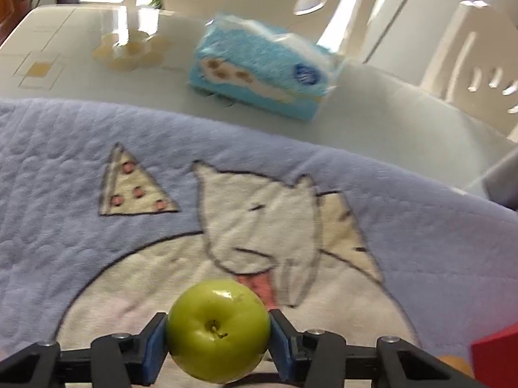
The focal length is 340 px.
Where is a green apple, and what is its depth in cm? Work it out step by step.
Position in the image: (217, 325)
Opposite edges: (194, 377), (241, 284)
Span in pixels = √((241 − 194)² + (377 − 284)²) = 104 px
Physical span ≈ 4.2 cm
Depth = focal length × physical span ÷ span in pixels = 340 × 4.2 ÷ 104 = 13.7 cm
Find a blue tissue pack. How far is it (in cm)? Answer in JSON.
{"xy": [250, 61], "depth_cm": 27.7}
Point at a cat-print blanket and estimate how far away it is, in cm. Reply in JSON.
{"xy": [24, 222], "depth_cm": 20.7}
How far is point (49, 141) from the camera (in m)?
0.226
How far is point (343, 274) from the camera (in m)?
0.240
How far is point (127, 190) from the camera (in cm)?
22.9
